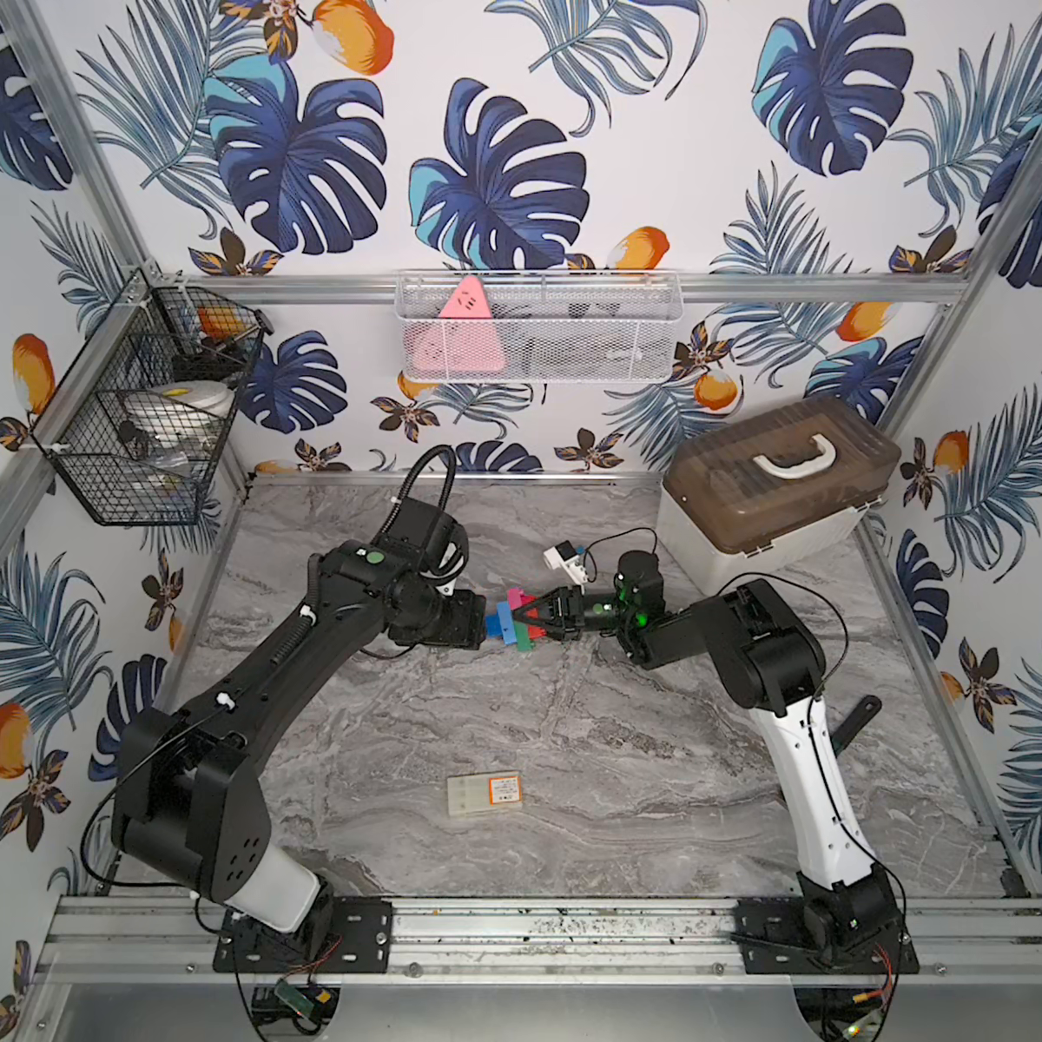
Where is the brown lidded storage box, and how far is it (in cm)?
(814, 462), 96.6 cm
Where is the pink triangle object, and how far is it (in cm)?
(465, 337), 91.9 cm
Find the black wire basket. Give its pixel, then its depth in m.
(136, 424), 0.843 m
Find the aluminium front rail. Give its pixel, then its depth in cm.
(90, 939), 77.8 cm
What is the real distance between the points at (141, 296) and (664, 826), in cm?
101.9
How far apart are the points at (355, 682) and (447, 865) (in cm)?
29.6
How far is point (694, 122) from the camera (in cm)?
79.7
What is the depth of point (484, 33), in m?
0.73
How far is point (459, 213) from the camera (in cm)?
88.7
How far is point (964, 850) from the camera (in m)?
0.83
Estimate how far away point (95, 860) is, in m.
0.86
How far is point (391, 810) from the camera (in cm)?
86.0
